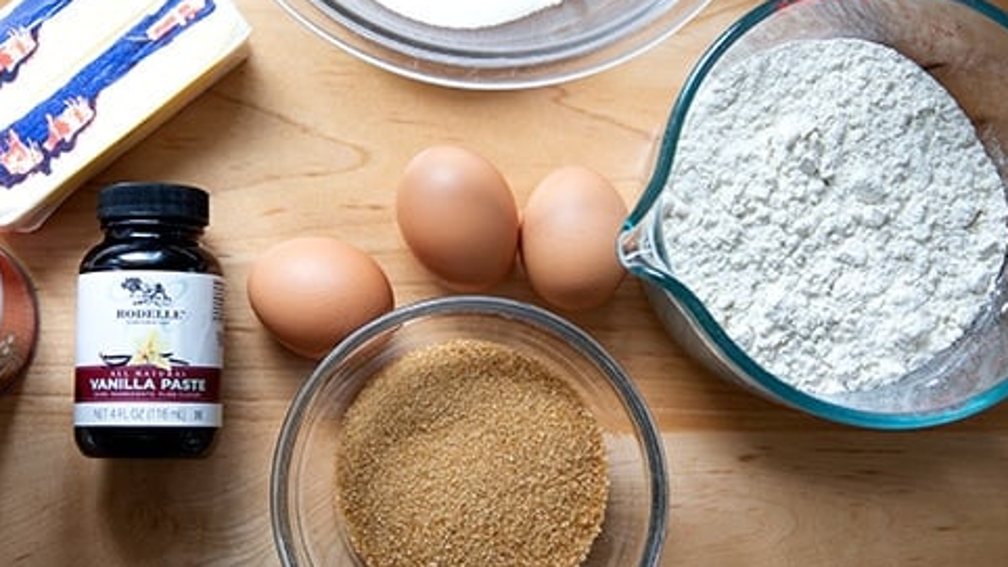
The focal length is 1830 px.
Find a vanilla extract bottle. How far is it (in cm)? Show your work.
Location: (149, 327)
Opposite edges: (145, 457), (153, 183)
Size in the image = sqrt((153 - 145)^2 + (457 - 183)^2) = 274 px
Actual size: about 9.8 cm
Distance = focal length * actual size / size in the image = 1830 * 9.8 / 274 = 65.5 cm
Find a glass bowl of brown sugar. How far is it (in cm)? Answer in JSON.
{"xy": [469, 496], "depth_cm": 67.0}
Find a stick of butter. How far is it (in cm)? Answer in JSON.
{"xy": [74, 70], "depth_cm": 68.2}
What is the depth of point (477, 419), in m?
0.678
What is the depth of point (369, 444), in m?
0.680
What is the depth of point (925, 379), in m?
0.673
